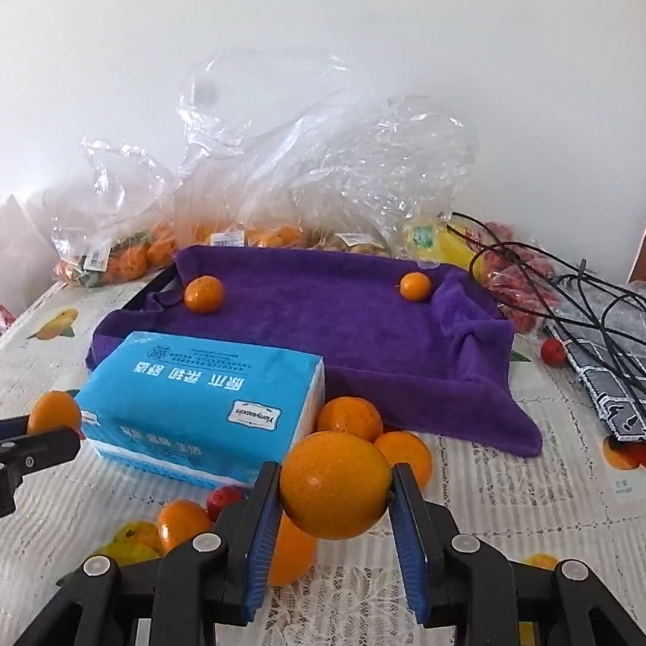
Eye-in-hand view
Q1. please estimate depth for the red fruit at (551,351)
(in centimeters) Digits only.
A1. 31.8

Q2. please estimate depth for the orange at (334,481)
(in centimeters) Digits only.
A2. 10.0

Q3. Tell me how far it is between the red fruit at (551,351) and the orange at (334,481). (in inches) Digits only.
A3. 12.1

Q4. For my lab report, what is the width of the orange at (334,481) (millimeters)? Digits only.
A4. 32

